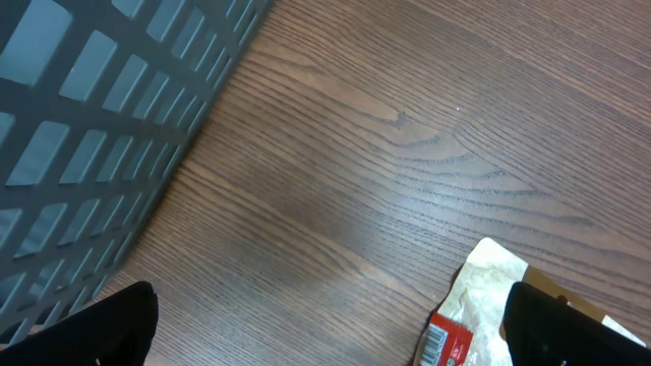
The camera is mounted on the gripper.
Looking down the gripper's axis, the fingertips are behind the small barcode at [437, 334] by 11.4 cm.
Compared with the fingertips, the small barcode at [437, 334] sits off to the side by 9.0 cm right.
